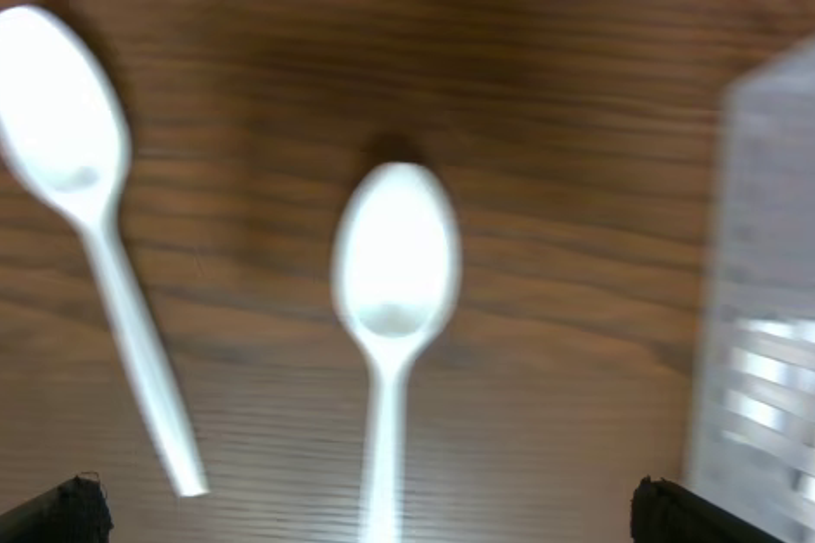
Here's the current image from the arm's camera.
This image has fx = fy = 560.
1. Measure the sideways offset of the spoon seen at (51, 102) from the jaws. Give it in centimeters.
About 10.2 centimetres to the left.
2. How far ahead of the fingertips is the spoon seen at (51, 102), measured along the gripper's pointing direction, in centimeters?
Estimated 12.3 centimetres.
3. in the cam frame, jaws up or down toward the spoon seen at (51, 102)
Up.
